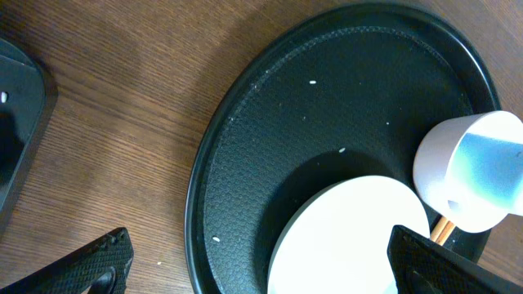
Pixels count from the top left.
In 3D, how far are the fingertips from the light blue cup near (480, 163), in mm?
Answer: 236
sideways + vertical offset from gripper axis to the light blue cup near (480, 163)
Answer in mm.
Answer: right: 192 / down: 42
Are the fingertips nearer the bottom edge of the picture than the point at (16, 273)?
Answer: no
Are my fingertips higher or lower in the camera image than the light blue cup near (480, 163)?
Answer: lower
